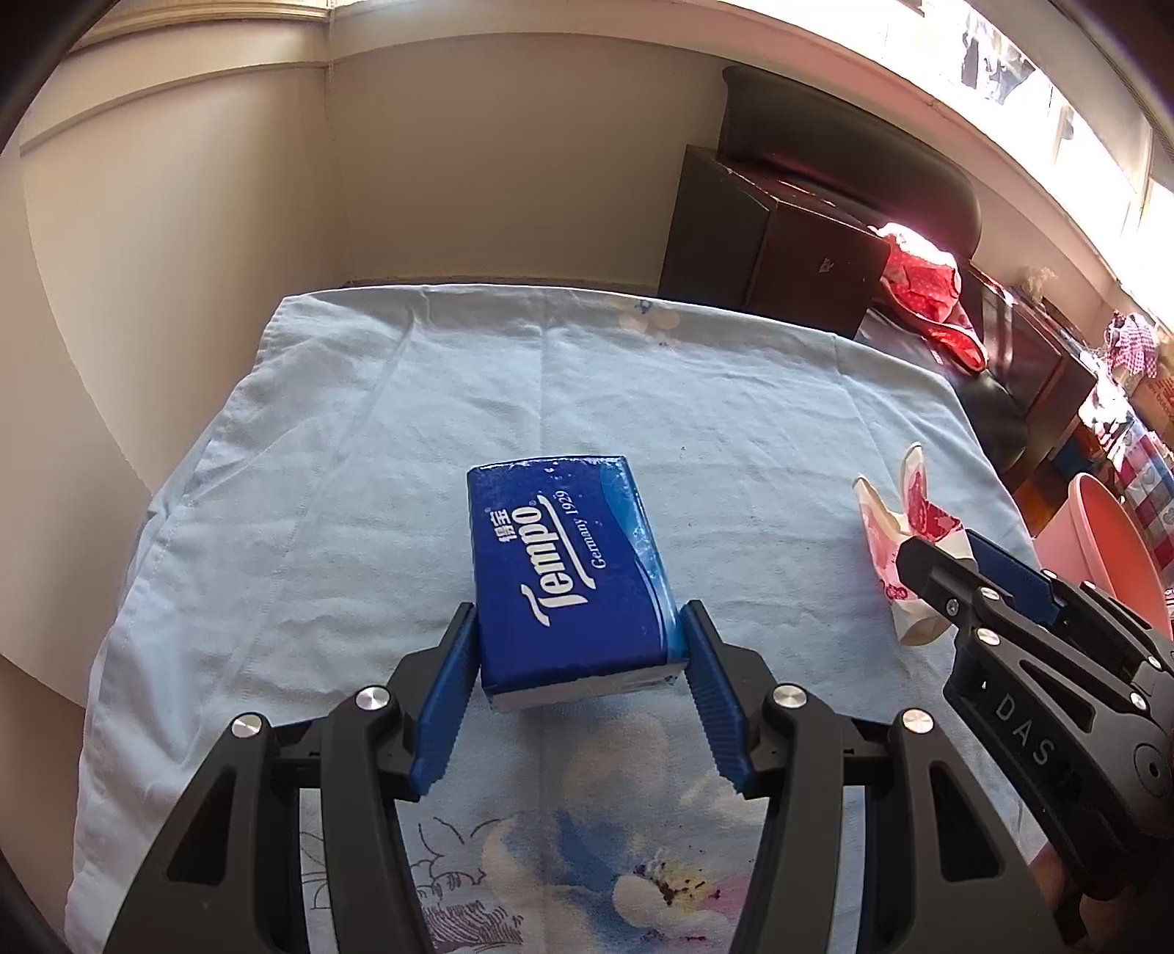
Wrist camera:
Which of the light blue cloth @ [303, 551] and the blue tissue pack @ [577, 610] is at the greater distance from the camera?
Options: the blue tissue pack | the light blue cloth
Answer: the light blue cloth
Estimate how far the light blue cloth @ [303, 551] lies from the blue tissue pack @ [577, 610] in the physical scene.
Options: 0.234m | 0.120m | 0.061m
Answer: 0.120m
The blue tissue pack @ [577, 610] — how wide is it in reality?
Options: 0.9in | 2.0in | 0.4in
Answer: 2.0in
